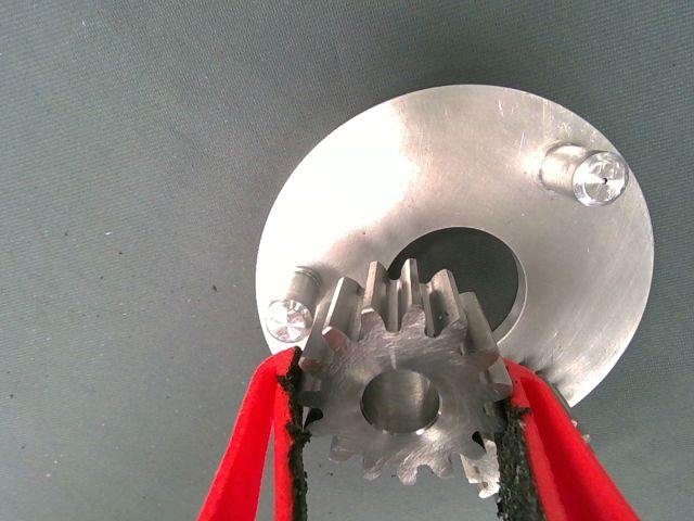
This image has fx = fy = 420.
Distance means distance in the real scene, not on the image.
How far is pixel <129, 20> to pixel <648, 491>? about 268 mm
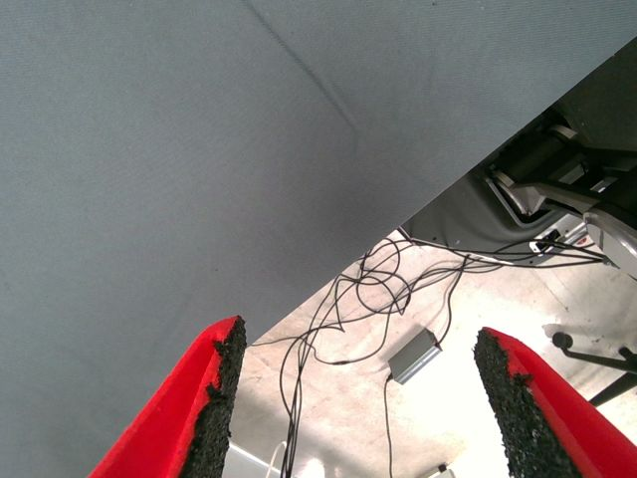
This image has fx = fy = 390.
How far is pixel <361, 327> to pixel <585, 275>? about 858 mm
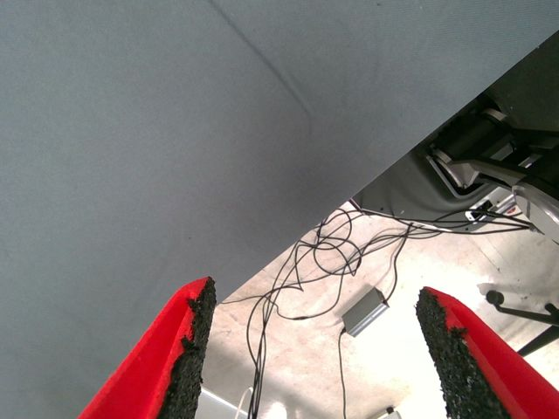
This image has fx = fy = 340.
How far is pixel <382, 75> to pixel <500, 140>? about 668 mm
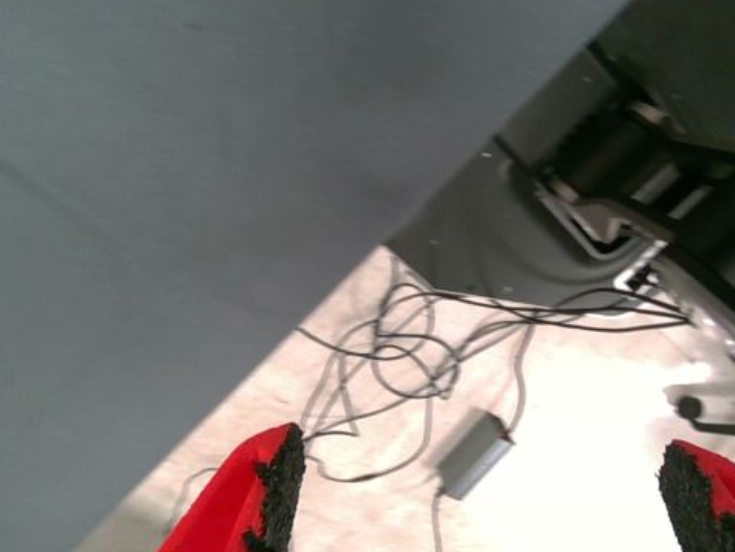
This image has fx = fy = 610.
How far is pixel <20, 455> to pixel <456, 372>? about 1188 mm
